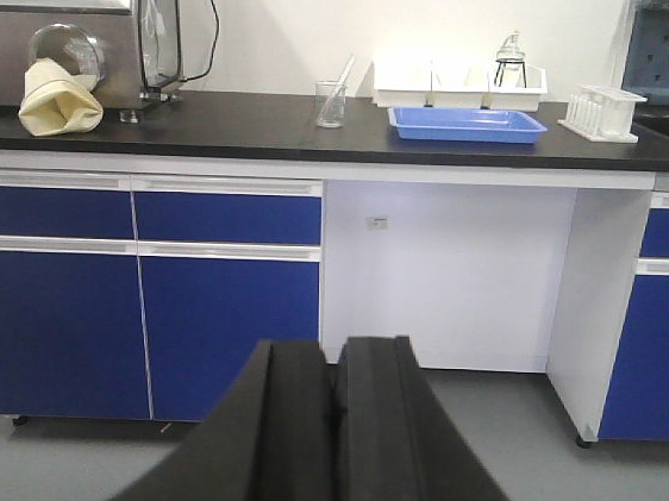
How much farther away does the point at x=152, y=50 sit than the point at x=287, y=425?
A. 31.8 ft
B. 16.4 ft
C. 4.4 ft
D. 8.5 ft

C

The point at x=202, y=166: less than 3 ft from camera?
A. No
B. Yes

A

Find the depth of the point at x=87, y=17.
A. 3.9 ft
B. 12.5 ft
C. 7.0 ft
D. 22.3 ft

A

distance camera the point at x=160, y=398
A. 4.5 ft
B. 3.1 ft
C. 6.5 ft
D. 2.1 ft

A

